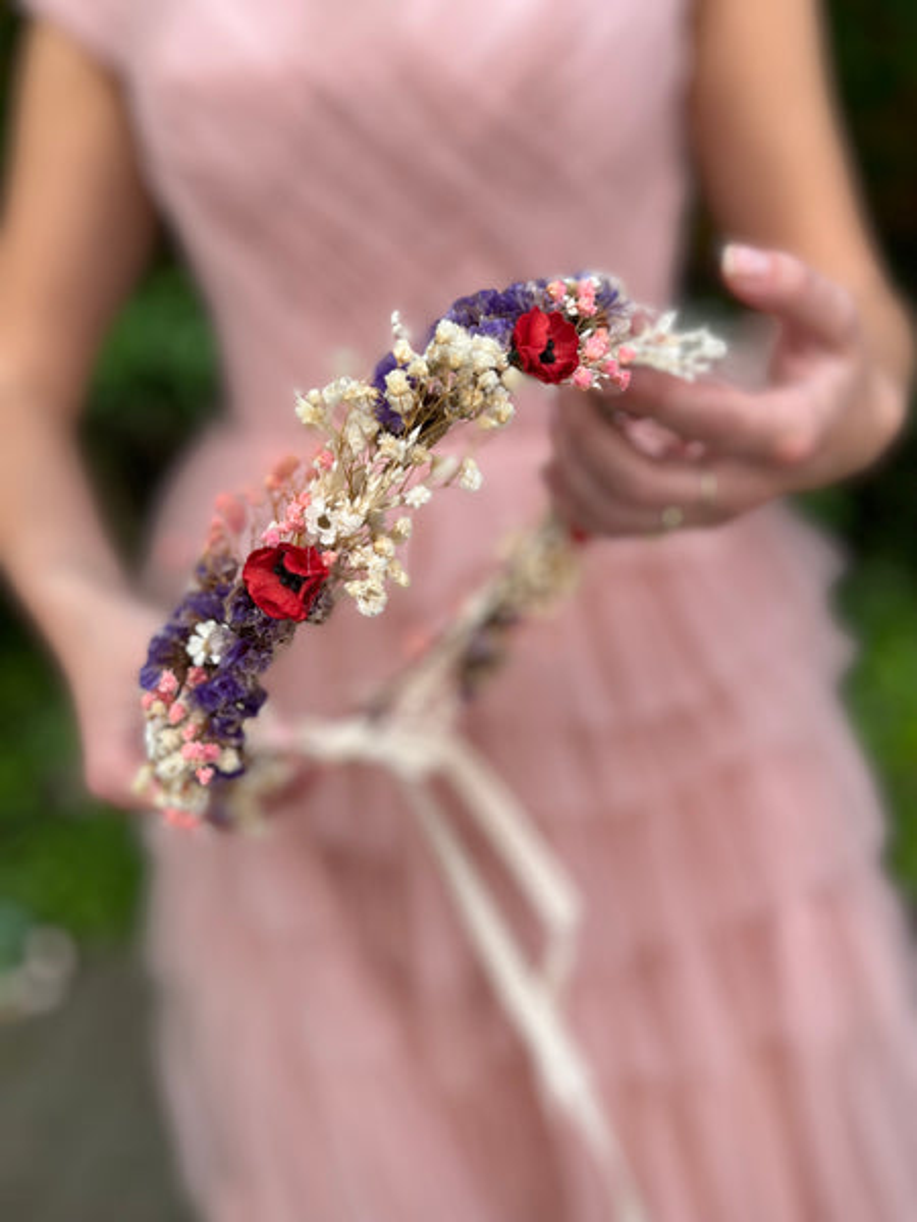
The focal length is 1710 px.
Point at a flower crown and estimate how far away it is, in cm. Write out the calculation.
Pixel: (371, 516)
Edges: (139, 776), (620, 284)
Apparent size = sqrt((620 - 139)^2 + (776 - 284)^2) = 688 px
Physical size: about 18.5 cm
Distance from the camera = focal length * physical size / apparent size = 1710 * 18.5 / 688 = 46.0 cm
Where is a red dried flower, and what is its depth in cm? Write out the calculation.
Pixel: (286, 579)
Edges: (245, 581), (327, 577)
Apparent size = sqrt((327 - 245)^2 + (581 - 577)^2) = 82 px
Physical size: about 2.1 cm
Distance from the camera = focal length * physical size / apparent size = 1710 * 2.1 / 82 = 43.8 cm
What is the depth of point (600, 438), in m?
0.547
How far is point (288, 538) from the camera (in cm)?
44.7
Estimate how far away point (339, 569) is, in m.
0.450
